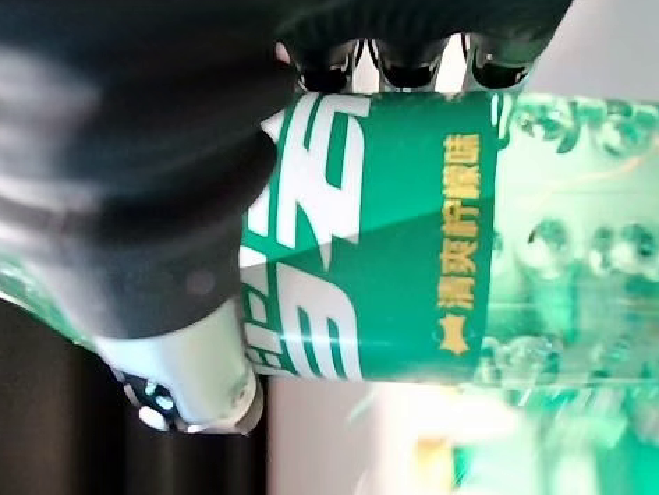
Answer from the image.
[request] depth of the spot at <325, 116>
[reply] 3.9 in
[request] What is the true 3D distance from the spot at <610, 377> to the spot at <146, 120>?
[reply] 3.8 in
[request] How much distance separates the camera from the spot at <243, 375>?
[reply] 3.5 in
[request] what is distance of the spot at <549, 193> to the camera
[reply] 3.4 in
[request] Now find how far the spot at <549, 193> is from the spot at <442, 197>.
[reply] 0.8 in
[request] Could you check which is nearer to the camera, the spot at <442, 197> or the spot at <146, 120>?
[reply] The spot at <146, 120>
